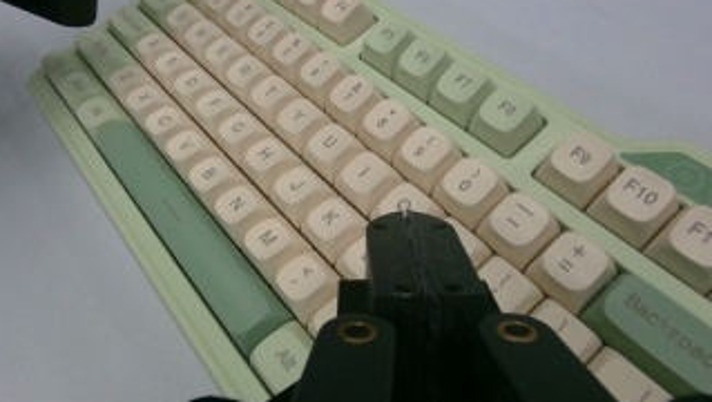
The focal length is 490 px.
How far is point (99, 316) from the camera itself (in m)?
0.185

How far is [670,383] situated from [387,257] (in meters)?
0.080

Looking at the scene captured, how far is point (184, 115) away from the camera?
0.200m

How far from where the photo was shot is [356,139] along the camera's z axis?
0.170 metres

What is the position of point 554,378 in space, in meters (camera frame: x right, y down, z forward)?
(0.024, 0.022, 0.057)

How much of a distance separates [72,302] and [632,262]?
199 millimetres

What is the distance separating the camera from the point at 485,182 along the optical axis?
0.478 feet

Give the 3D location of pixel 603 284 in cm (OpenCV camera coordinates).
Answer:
(6.7, 2.3, 12.8)

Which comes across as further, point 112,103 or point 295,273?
point 112,103

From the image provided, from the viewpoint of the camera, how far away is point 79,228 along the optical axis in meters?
0.211

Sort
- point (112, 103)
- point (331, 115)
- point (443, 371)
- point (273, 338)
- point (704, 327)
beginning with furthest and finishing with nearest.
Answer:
point (112, 103), point (331, 115), point (273, 338), point (704, 327), point (443, 371)

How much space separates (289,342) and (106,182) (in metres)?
0.106

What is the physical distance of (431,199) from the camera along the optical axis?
15.7cm

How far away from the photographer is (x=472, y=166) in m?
0.149

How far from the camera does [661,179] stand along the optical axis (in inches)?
5.15

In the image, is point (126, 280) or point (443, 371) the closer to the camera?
point (443, 371)

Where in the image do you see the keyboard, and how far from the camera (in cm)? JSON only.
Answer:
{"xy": [360, 144], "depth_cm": 17.0}

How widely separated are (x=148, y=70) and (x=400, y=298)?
193 mm
